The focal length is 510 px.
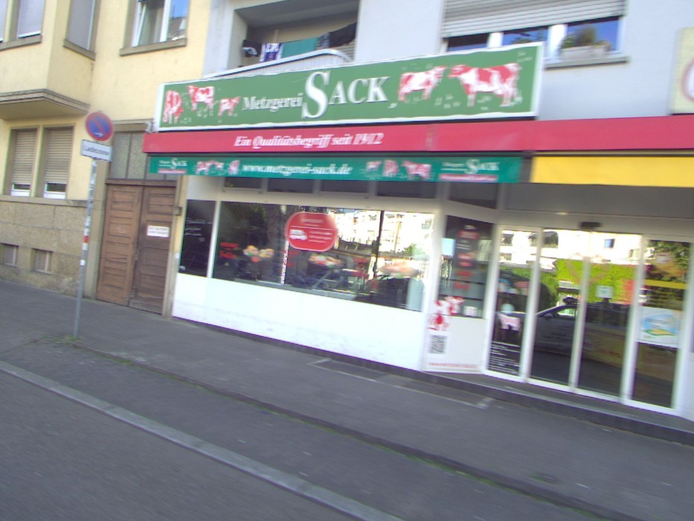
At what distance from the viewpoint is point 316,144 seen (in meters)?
6.90

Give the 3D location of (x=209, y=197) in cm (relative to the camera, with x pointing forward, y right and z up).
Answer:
(923, -253, 111)

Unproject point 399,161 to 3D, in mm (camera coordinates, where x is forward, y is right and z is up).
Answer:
(6362, 649, 1178)

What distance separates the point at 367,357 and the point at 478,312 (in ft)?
5.76

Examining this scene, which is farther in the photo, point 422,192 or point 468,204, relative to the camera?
point 468,204

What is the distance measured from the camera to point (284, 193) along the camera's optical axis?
333 inches

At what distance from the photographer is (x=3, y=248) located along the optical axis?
12.5m

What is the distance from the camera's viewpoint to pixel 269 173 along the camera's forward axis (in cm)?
728

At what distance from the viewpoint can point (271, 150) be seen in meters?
7.22

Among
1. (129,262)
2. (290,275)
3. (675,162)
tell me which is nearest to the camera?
(675,162)

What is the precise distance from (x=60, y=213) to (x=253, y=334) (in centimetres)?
606

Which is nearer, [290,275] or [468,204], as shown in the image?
[468,204]

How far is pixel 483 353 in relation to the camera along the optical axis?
24.8 ft

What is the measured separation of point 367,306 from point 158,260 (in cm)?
479

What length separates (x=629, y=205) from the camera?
6.89m

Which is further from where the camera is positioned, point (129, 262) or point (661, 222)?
point (129, 262)

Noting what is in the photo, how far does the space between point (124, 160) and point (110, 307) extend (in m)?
3.05

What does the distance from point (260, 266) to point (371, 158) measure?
482 cm

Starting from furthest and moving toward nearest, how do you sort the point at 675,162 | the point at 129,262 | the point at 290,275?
the point at 290,275 → the point at 129,262 → the point at 675,162

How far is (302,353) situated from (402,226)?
6.11m

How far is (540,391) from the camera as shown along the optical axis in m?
7.01

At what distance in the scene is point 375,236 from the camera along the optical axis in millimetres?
16500

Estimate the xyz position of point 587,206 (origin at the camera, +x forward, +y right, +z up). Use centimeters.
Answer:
(714, 328, 71)
